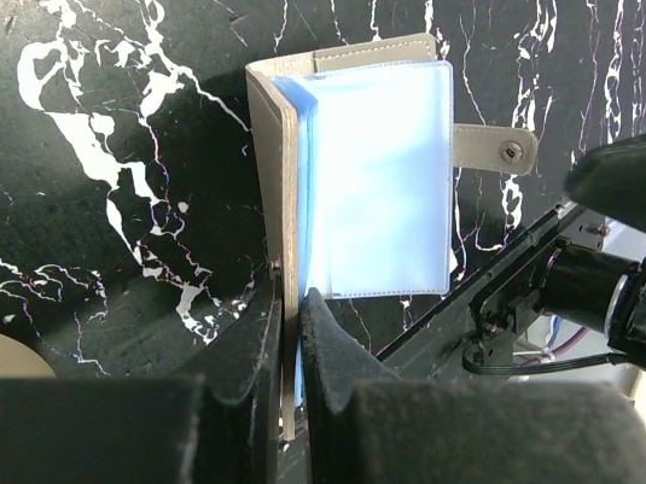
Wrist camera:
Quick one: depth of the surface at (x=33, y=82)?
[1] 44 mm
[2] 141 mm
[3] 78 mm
2
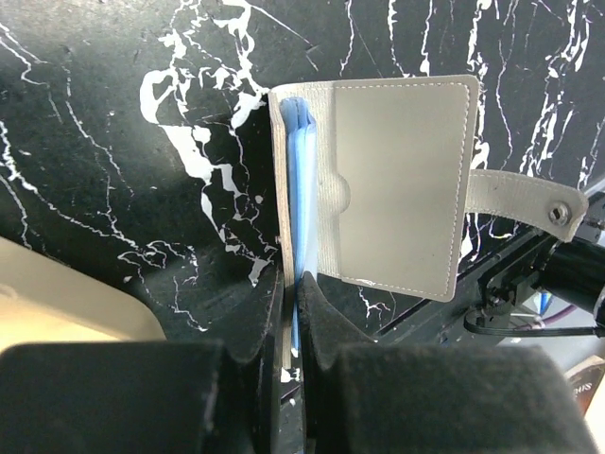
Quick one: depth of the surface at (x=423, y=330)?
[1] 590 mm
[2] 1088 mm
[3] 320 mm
3
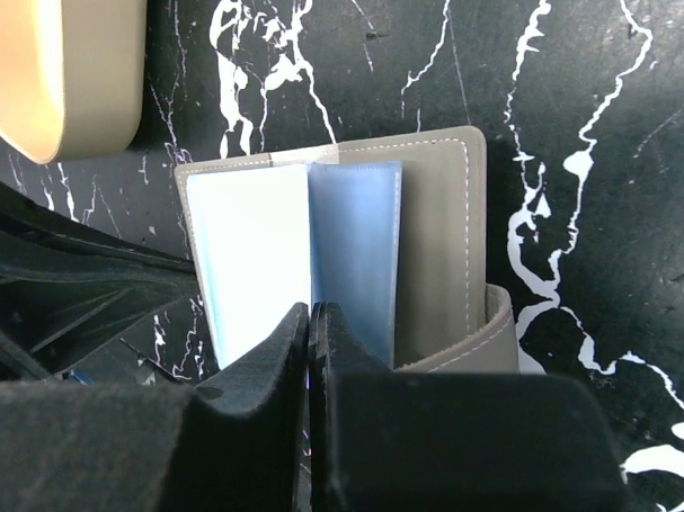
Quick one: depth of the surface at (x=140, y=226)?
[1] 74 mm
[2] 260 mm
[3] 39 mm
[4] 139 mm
2
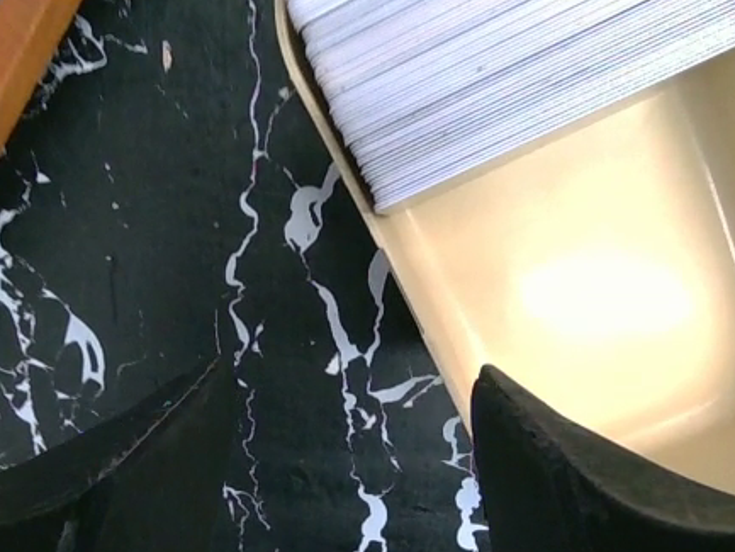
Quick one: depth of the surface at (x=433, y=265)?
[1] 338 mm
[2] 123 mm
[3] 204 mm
3
